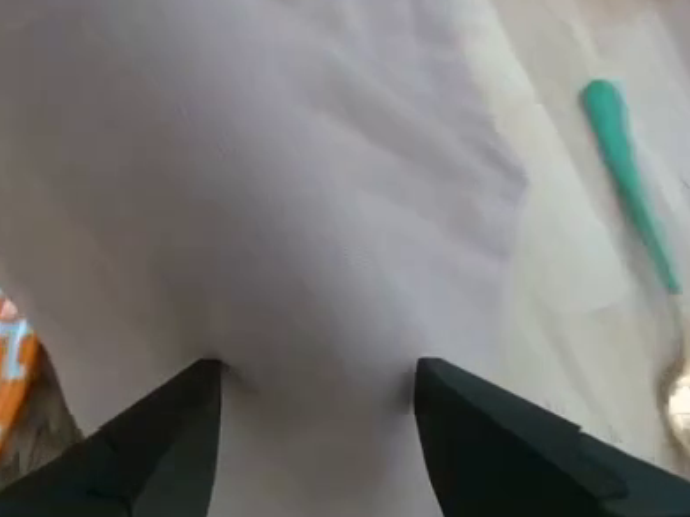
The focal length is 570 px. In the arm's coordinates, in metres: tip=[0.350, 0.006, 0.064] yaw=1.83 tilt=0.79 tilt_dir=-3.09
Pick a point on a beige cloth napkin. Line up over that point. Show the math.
Beige cloth napkin: pixel (288, 265)
Spot straight below the gripper: (314, 383)
Error right in the image ≈ -0.008 m
Error up in the image ≈ 0.020 m
Image right, in the arm's axes = (cos(yaw), sin(yaw)) = (cos(1.83), sin(1.83)) = (-0.256, 0.967)
Image up, in the arm's axes = (-sin(yaw), cos(yaw)) = (-0.967, -0.256)
Move = error right * image right + error up * image up = -0.008 * (-0.256, 0.967) + 0.020 * (-0.967, -0.256) = (-0.017, -0.013) m
Target = tip + move = (0.350, 0.006) + (-0.017, -0.013) = (0.333, -0.007) m
Length of the move = sqrt((-0.017)^2 + (-0.013)^2) = 0.021 m
Lined up to begin with (within 0.02 m)? 0.021 >= 0.02, so no
